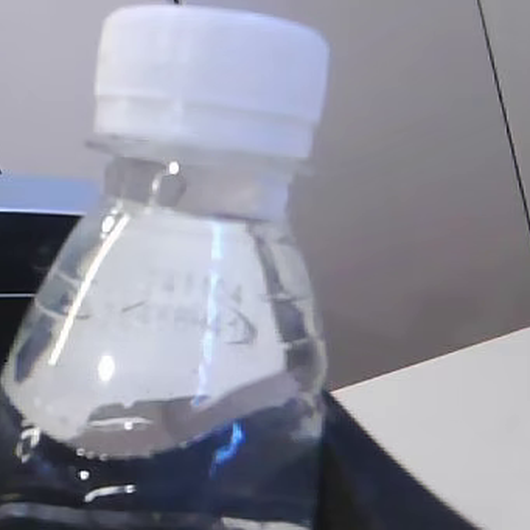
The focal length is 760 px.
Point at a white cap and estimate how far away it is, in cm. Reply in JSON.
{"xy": [205, 78], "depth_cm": 9.4}
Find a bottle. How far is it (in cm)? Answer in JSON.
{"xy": [157, 435], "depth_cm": 9.0}
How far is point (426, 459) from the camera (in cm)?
61.2
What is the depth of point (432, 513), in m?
0.082
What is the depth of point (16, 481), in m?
0.092
